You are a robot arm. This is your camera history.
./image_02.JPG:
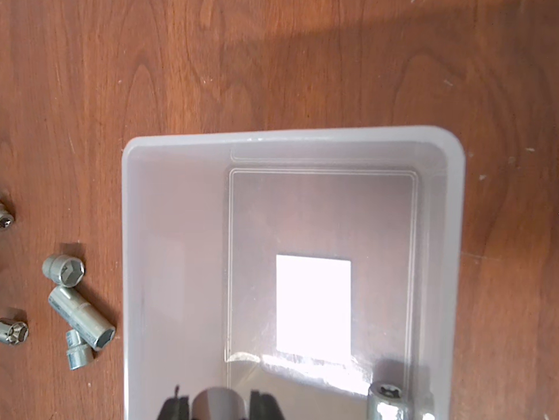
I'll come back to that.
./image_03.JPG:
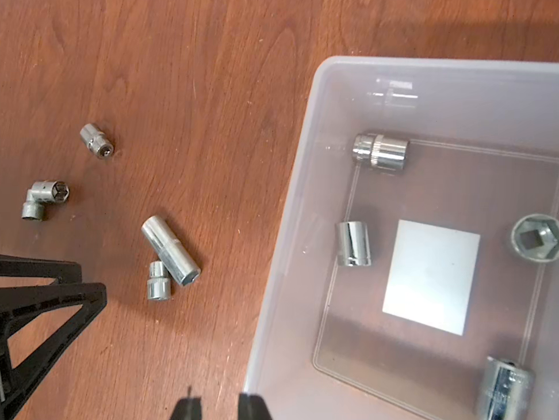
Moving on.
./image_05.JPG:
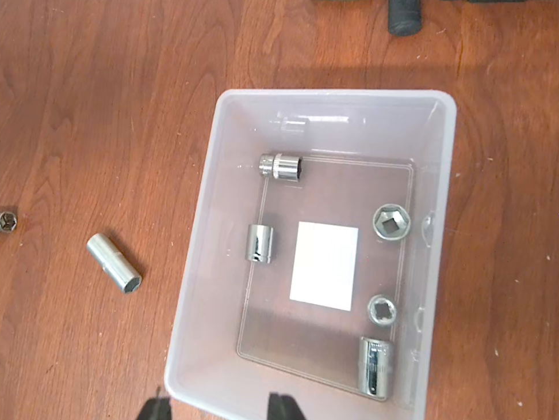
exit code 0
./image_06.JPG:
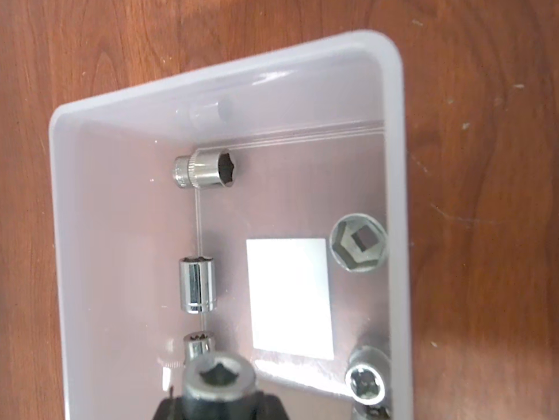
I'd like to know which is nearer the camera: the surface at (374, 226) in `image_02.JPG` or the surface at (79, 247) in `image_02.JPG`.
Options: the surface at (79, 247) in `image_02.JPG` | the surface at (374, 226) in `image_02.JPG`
the surface at (374, 226) in `image_02.JPG`
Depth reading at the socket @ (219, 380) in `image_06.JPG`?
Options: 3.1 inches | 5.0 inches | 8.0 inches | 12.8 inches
3.1 inches
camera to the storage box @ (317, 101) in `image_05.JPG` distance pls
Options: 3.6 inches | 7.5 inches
7.5 inches
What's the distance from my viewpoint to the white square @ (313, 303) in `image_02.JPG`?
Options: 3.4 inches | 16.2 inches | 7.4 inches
7.4 inches
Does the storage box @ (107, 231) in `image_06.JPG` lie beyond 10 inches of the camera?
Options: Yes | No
No
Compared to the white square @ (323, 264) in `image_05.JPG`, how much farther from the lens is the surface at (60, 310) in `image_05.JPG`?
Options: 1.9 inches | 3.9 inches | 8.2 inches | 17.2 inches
1.9 inches
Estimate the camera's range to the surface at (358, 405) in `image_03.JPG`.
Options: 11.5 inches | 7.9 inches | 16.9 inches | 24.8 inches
7.9 inches
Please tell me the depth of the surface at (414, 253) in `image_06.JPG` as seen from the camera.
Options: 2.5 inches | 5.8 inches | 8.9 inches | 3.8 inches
5.8 inches
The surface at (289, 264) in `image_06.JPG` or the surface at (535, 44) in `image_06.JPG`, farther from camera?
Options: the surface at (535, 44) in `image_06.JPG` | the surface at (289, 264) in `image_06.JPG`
the surface at (289, 264) in `image_06.JPG`
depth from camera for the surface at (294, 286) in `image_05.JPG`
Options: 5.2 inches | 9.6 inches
9.6 inches
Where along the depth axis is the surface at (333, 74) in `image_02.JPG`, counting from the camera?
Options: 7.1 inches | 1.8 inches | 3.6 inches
7.1 inches
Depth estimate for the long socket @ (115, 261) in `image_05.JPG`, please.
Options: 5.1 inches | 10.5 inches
10.5 inches
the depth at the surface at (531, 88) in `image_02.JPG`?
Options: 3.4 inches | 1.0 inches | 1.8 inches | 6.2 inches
6.2 inches
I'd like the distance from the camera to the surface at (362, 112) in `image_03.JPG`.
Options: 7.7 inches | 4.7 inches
7.7 inches
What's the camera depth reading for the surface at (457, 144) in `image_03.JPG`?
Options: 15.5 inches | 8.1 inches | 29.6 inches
8.1 inches
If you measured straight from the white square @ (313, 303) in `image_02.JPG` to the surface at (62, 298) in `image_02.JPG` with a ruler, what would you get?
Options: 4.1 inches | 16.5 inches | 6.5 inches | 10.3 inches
6.5 inches
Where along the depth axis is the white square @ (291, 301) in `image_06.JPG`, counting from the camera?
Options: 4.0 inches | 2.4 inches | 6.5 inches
6.5 inches
